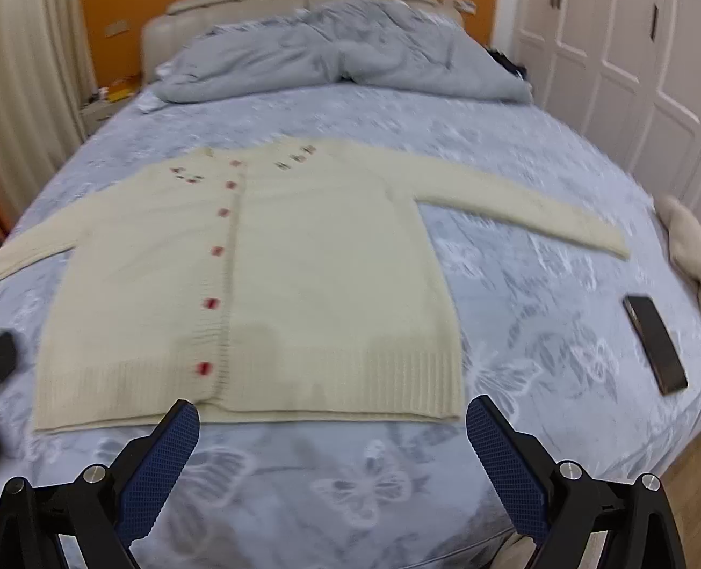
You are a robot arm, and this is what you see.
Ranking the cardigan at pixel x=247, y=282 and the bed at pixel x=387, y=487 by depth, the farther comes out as the cardigan.
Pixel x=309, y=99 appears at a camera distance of 89.6 cm.
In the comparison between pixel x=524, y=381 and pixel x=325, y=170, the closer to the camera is pixel x=524, y=381.
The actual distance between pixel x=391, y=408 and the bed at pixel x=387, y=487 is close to 7.1 cm.
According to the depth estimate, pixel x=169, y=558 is 17.2 cm from the camera.
